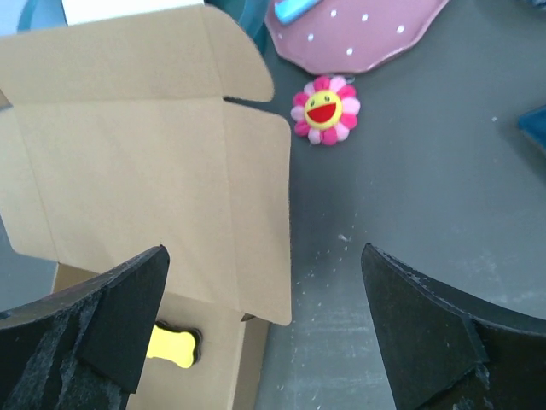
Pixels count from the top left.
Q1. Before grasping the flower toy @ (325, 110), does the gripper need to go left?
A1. no

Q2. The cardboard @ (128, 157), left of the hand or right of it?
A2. left

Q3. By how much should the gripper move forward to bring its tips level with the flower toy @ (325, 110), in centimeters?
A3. 21.3cm

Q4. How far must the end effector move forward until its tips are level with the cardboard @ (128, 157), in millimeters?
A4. 135mm

